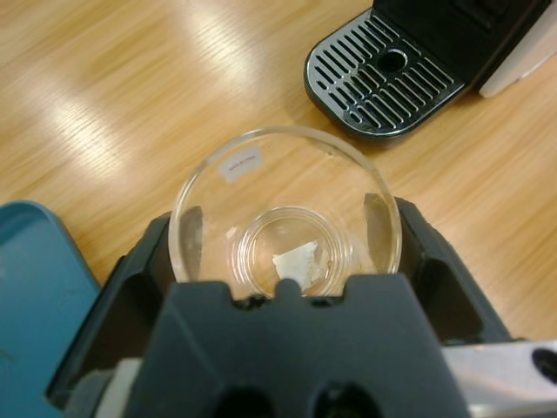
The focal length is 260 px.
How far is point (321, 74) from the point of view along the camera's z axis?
0.531 feet

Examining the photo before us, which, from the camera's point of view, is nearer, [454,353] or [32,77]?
[454,353]

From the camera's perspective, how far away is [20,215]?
16.8cm

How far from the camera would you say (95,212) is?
174mm

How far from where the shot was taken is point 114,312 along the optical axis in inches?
2.72

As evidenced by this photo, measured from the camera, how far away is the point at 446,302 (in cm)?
7.3

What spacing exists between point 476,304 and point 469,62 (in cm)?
15.2

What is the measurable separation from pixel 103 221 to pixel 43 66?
0.520 feet

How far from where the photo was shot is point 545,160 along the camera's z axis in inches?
6.56

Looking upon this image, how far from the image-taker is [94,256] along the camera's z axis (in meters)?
0.167

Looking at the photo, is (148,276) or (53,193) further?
(53,193)

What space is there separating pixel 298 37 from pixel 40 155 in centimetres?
21.5

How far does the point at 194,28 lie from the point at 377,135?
177 millimetres

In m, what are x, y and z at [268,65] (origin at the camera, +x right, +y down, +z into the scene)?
(-0.012, -0.122, 0.196)

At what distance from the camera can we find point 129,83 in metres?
0.199

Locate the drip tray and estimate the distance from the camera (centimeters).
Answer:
(383, 78), 15.9 centimeters

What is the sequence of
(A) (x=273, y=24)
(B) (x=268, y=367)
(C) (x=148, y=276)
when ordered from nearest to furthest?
(B) (x=268, y=367), (C) (x=148, y=276), (A) (x=273, y=24)

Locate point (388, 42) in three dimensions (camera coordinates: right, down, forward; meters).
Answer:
(0.067, -0.119, 0.166)
